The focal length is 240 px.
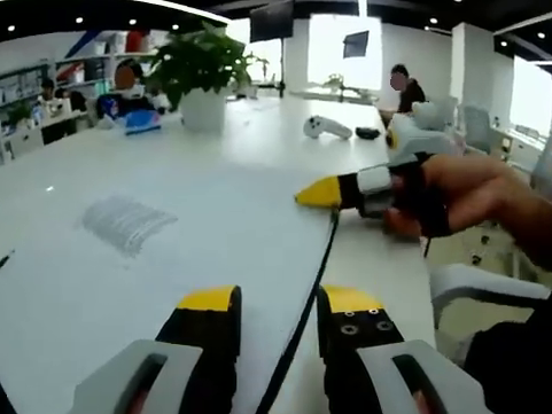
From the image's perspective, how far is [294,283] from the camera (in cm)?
17.3

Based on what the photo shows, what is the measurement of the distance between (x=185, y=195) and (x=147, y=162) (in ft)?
0.69

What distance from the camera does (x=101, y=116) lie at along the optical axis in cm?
124.2

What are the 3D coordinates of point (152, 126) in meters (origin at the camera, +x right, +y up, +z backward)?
(-0.411, 0.258, -0.695)

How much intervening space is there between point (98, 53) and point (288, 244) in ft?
18.76

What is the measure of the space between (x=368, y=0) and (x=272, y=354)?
5442 millimetres

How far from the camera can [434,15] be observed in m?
2.94

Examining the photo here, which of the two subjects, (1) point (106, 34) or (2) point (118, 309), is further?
(1) point (106, 34)

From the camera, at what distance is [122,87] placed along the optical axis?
130.8cm

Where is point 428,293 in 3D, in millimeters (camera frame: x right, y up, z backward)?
(130, -77, -170)

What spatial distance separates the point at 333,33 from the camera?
4157 mm

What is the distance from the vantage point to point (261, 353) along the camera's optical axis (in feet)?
0.41

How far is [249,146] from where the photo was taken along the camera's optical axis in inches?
20.86

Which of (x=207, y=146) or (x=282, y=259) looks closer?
(x=282, y=259)

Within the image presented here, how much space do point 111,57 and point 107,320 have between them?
5.51 meters

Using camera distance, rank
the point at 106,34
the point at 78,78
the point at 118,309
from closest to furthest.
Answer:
the point at 118,309
the point at 78,78
the point at 106,34

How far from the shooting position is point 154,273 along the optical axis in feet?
0.57

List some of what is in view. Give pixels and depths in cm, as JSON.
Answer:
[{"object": "white controller", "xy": [327, 127], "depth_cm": 60.8}, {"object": "plant", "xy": [197, 60], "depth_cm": 54.1}, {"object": "document", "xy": [138, 251], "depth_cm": 19.1}, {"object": "table", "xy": [264, 142], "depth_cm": 55.6}]
